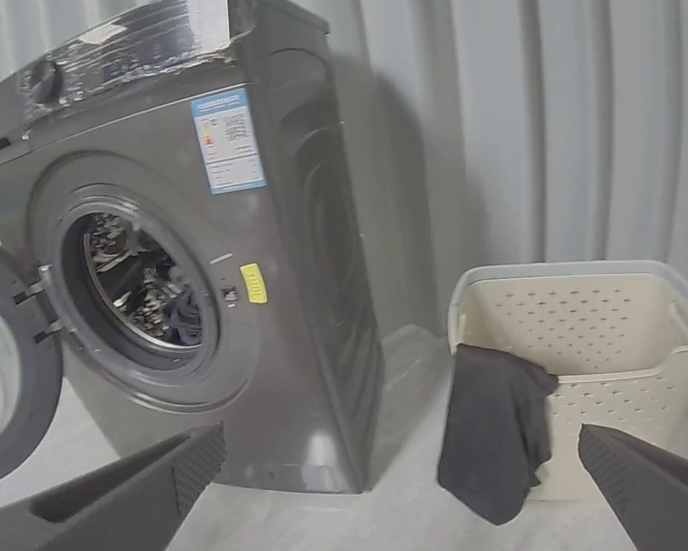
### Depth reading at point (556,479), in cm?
55.1 cm

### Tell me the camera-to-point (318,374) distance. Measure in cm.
55.5 cm

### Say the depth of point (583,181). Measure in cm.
82.4 cm

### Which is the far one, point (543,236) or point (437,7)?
point (543,236)

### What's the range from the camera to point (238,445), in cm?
68.1 cm

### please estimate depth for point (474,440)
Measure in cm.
49.1 cm

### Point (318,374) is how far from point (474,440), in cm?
23.6 cm

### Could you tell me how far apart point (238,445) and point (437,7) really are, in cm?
100.8 cm

